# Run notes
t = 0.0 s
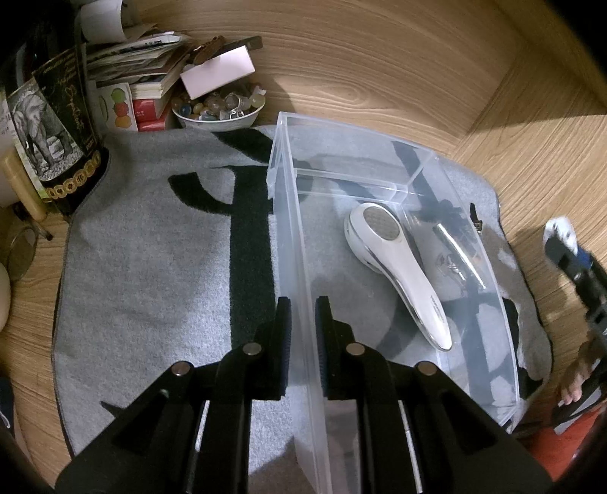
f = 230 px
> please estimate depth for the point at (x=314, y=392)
About 79 millimetres
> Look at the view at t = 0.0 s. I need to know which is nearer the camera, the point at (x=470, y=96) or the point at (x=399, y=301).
The point at (x=399, y=301)
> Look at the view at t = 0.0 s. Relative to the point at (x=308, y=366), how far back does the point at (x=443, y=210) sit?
About 106 millimetres
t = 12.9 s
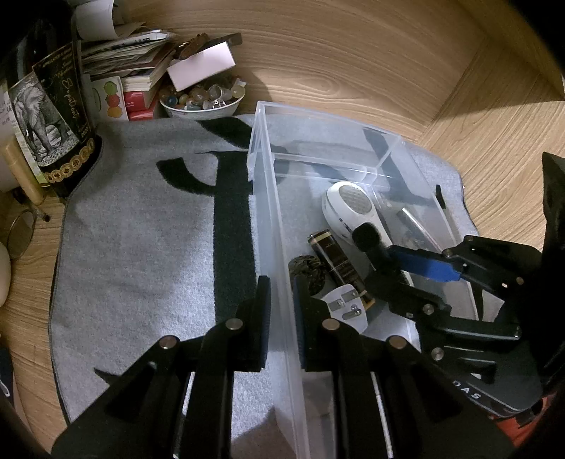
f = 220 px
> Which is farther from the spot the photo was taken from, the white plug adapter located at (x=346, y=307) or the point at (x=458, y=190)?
The point at (x=458, y=190)
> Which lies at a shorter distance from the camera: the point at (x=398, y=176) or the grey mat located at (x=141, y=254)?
The grey mat located at (x=141, y=254)
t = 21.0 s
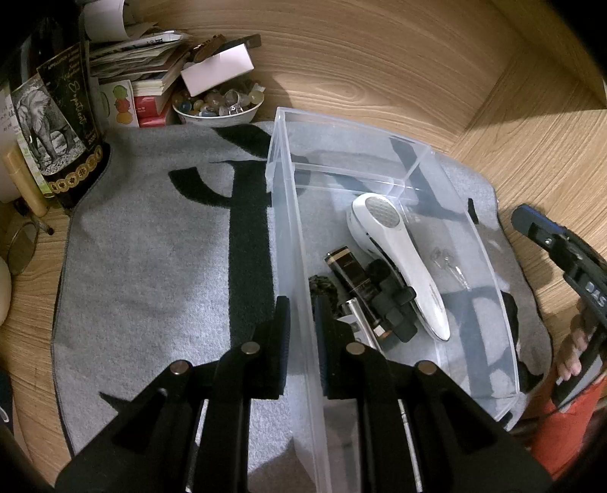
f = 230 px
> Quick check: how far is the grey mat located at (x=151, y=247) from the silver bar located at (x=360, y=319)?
About 166 millimetres
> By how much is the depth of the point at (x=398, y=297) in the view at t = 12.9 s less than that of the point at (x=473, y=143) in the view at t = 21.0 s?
235 millimetres
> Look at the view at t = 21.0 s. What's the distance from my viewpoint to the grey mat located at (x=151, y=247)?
About 156 millimetres
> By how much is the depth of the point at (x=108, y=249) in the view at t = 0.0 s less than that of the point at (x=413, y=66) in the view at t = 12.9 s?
107 millimetres
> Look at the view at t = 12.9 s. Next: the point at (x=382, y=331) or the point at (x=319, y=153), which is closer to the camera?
The point at (x=382, y=331)
